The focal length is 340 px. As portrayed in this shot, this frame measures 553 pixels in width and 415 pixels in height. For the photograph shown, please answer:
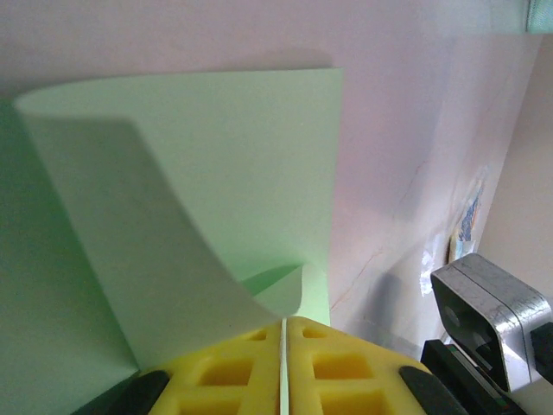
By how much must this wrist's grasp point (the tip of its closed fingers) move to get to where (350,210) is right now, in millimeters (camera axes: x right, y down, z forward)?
(24, -34, 26)

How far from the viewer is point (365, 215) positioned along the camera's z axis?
0.131 meters

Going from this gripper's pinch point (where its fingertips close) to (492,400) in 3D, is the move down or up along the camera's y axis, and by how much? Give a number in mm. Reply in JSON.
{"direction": "down", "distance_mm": 56}

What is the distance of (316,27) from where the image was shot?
0.253 ft

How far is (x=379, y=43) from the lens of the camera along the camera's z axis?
0.103 m

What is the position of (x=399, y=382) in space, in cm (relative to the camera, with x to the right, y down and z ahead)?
(2.1, 3.1, 5.9)

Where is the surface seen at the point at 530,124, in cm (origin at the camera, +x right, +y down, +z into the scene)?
(38.9, -12.6, 51.5)

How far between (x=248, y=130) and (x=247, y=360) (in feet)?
0.155

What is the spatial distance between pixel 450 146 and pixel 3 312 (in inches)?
8.80

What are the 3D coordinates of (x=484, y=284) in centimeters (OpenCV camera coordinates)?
(8.4, 3.2, 13.7)

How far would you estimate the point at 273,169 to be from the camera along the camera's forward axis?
7.8 centimetres

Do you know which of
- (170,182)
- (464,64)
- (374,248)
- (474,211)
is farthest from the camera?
(474,211)

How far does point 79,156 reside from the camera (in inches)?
1.75

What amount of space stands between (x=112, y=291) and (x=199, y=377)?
0.025 m

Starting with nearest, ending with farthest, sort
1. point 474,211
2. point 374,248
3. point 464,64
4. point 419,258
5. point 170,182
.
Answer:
point 170,182
point 374,248
point 464,64
point 419,258
point 474,211

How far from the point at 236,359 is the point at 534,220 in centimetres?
63.2

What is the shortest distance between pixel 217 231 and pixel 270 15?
0.143 ft

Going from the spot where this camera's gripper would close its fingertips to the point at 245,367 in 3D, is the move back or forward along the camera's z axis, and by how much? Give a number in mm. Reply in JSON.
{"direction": "back", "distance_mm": 23}

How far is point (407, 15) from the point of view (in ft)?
0.368

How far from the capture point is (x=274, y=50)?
0.069 meters

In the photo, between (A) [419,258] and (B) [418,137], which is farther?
(A) [419,258]

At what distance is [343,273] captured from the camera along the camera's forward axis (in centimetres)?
13.0

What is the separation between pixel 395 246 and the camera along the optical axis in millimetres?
174

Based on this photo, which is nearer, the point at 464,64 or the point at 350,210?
the point at 350,210

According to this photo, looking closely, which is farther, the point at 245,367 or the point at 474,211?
the point at 474,211

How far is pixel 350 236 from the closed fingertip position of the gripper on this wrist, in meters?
0.047
